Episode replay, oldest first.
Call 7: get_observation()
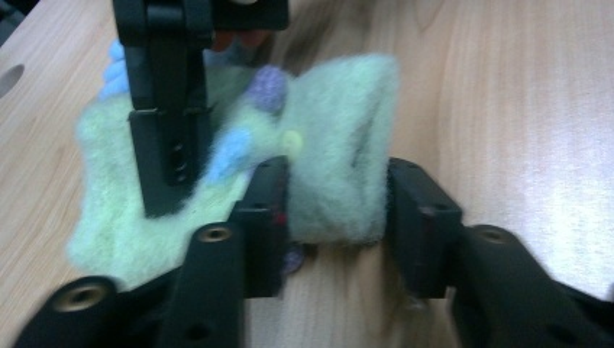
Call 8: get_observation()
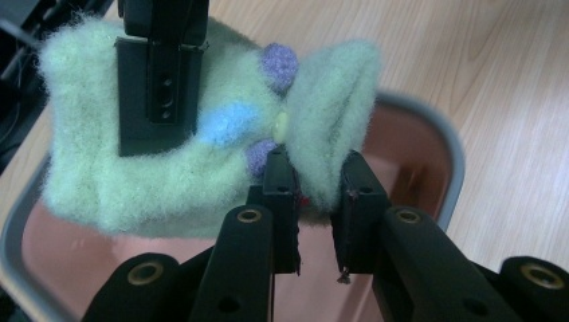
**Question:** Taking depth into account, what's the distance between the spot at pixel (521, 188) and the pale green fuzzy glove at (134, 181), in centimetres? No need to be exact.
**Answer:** 23 cm.

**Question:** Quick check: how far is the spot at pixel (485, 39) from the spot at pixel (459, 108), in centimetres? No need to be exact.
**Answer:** 6 cm.

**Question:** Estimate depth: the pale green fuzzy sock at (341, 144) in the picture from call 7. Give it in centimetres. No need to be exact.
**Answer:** 9 cm.

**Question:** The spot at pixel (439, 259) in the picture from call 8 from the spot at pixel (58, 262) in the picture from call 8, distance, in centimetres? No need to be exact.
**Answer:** 27 cm.

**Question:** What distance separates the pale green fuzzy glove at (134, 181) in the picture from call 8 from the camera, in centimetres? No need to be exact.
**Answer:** 10 cm.

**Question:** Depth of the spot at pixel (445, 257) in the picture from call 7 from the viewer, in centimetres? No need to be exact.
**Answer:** 7 cm.

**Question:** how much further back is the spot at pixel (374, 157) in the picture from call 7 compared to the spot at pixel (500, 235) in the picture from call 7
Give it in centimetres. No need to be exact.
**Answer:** 2 cm.

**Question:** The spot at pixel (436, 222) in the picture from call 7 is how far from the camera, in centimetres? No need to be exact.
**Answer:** 7 cm.

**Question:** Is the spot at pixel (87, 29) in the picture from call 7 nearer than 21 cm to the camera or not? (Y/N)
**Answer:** N.

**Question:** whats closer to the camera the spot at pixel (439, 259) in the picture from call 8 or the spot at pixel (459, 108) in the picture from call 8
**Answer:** The spot at pixel (439, 259) in the picture from call 8.

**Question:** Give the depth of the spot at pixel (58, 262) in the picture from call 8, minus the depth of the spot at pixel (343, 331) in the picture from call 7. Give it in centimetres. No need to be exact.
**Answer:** 12 cm.

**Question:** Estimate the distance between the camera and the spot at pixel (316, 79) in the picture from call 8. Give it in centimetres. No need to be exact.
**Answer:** 9 cm.

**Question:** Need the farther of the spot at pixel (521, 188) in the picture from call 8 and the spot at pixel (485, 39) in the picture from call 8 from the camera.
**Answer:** The spot at pixel (485, 39) in the picture from call 8.

